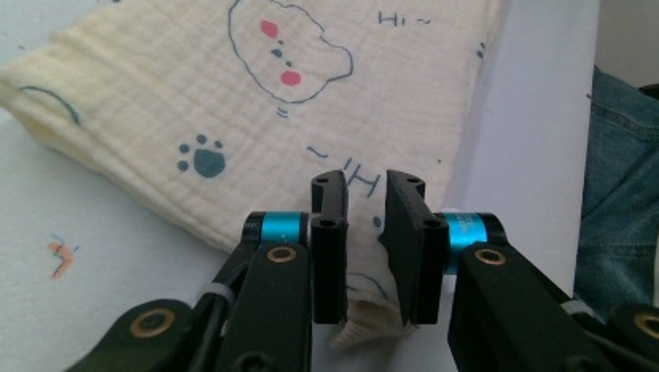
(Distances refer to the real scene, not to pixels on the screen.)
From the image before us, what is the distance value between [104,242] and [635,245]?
0.306m

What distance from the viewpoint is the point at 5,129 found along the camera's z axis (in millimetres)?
118

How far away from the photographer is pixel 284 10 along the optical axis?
0.159 meters

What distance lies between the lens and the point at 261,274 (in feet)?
0.203

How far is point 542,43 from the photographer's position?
7.38 inches

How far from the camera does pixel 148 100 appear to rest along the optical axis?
0.120 meters

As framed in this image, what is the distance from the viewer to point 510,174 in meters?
0.140

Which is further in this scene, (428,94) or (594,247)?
(594,247)

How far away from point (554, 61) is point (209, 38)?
6.84 inches

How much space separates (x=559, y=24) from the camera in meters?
0.200

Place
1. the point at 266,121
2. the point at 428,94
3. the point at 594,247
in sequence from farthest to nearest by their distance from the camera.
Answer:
1. the point at 594,247
2. the point at 428,94
3. the point at 266,121

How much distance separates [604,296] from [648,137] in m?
0.151

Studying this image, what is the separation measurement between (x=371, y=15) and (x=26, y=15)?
0.500ft

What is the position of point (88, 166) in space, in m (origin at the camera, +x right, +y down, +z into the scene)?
(-0.079, -0.007, 0.112)

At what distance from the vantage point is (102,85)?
0.115m

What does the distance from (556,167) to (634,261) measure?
14.3 cm

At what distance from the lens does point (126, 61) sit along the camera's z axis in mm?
122

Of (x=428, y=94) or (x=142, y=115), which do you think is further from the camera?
(x=428, y=94)

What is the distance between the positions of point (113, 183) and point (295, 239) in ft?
0.240

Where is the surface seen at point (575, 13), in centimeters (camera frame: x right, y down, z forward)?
(15.1, -10.6, 20.8)

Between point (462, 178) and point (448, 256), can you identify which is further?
point (462, 178)

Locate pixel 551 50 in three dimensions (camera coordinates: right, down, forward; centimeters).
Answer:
(12.1, -7.4, 18.6)

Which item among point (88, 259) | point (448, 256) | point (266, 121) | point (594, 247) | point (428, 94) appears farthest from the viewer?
point (594, 247)
